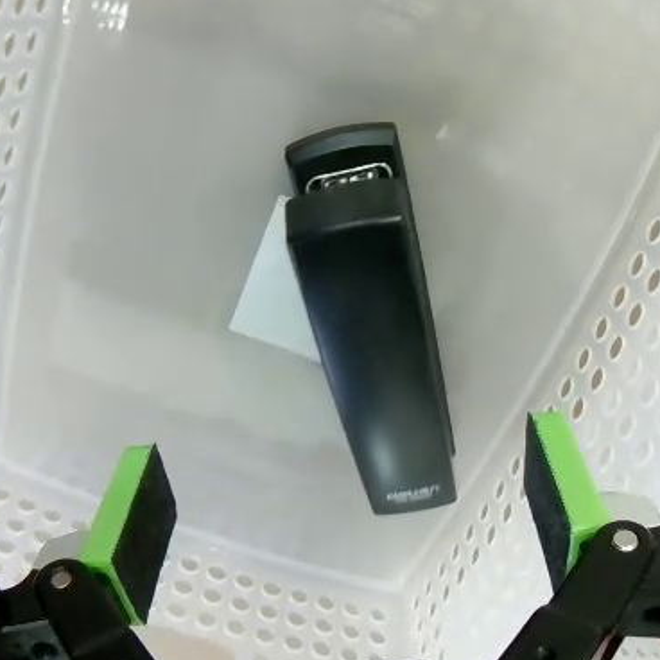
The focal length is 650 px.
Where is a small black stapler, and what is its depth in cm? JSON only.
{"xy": [368, 330], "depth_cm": 15.6}
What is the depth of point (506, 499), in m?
0.214
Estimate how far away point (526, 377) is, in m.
0.216
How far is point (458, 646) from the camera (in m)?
0.206
